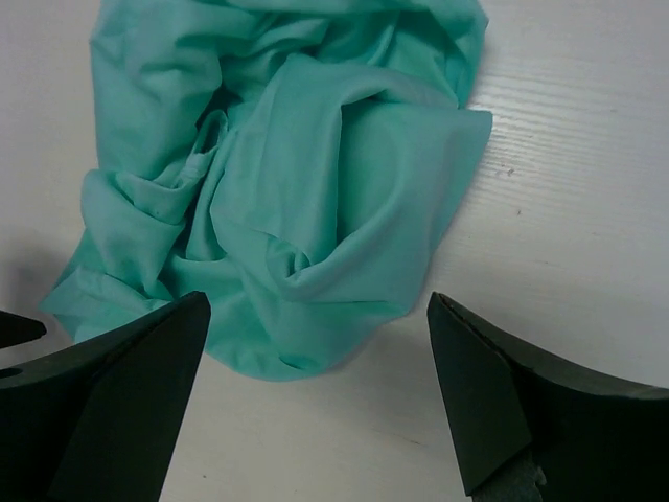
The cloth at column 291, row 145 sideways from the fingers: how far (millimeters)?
14 left
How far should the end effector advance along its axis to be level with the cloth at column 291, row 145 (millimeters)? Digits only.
78
